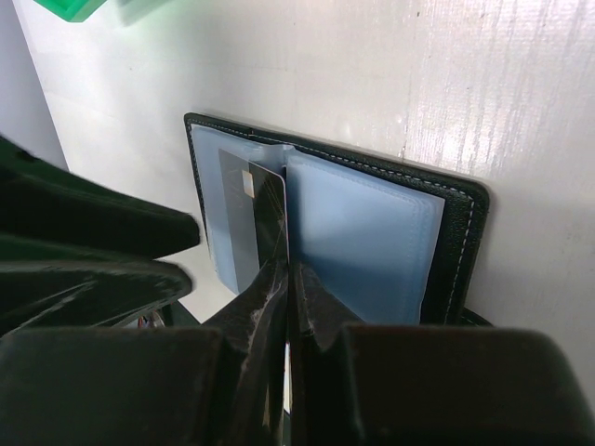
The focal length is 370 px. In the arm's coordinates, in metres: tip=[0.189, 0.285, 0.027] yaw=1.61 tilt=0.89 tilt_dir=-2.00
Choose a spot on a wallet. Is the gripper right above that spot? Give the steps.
Wallet: pixel (387, 231)
Spot straight below the gripper: (318, 250)
Gap right in the image ≈ 0.037 m
Gap up in the image ≈ 0.030 m
Image right, in the arm's axes = (cos(yaw), sin(yaw)) = (cos(1.61), sin(1.61)) = (-0.039, 0.999)
Image up, in the arm's axes = (-sin(yaw), cos(yaw)) = (-0.999, -0.039)
Move = gap right · image right + gap up · image up = 0.037 · (-0.039, 0.999) + 0.030 · (-0.999, -0.039) = (-0.031, 0.036) m
Goal = tip + move = (0.189, 0.285) + (-0.031, 0.036) = (0.158, 0.321) m
Length of the move = √((-0.031)² + 0.036²) = 0.048 m
Lined up (within 0.02 m)? 0.048 ≥ 0.02, so no
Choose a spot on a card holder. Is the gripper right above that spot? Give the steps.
Card holder: pixel (466, 197)
Spot straight below the gripper: (318, 250)
Gap right in the image ≈ 0.056 m
Gap up in the image ≈ 0.047 m
Image right, in the arm's axes = (cos(yaw), sin(yaw)) = (cos(1.61), sin(1.61)) = (-0.039, 0.999)
Image up, in the arm's axes = (-sin(yaw), cos(yaw)) = (-0.999, -0.039)
Move = gap right · image right + gap up · image up = 0.056 · (-0.039, 0.999) + 0.047 · (-0.999, -0.039) = (-0.049, 0.054) m
Goal = tip + move = (0.189, 0.285) + (-0.049, 0.054) = (0.140, 0.339) m
Length of the move = √((-0.049)² + 0.054²) = 0.073 m
Lined up (within 0.02 m)? 0.073 ≥ 0.02, so no
